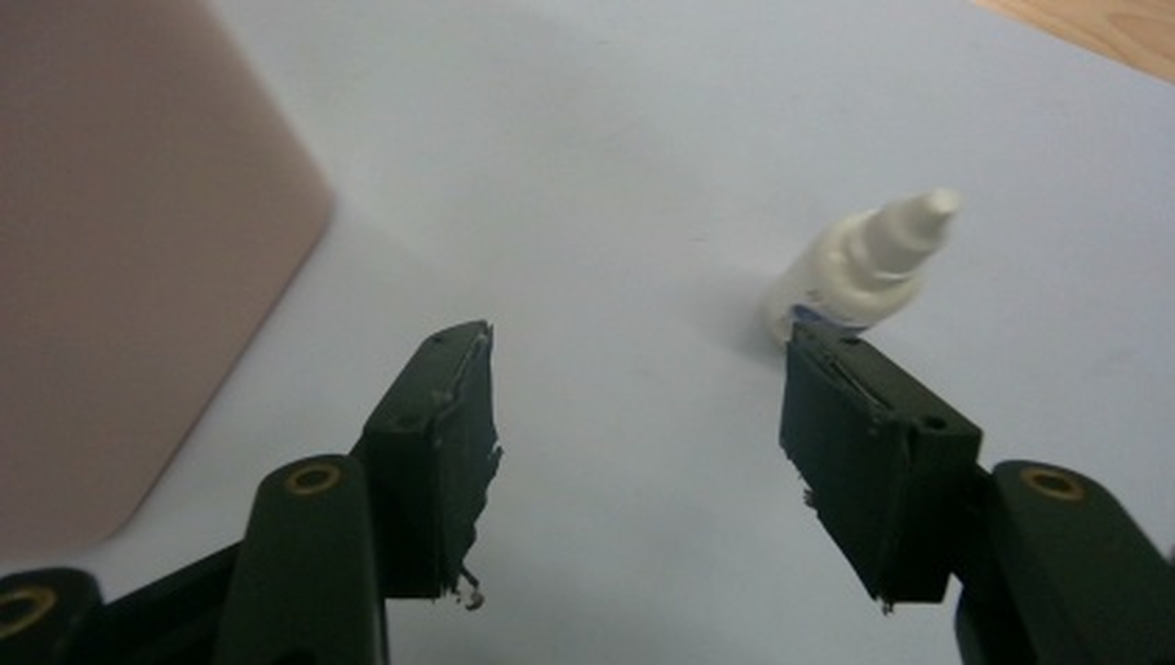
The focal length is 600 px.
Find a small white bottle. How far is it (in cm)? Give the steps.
Location: (849, 284)
Edges: (841, 223), (891, 313)
Span in the image = sqrt((891 - 841)^2 + (313 - 223)^2) = 103 px
True span: about 2.8 cm
Depth = focal length * true span / span in the image = 600 * 2.8 / 103 = 16.3 cm
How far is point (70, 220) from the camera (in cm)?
12.1
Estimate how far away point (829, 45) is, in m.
0.248
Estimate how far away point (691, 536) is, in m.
0.191
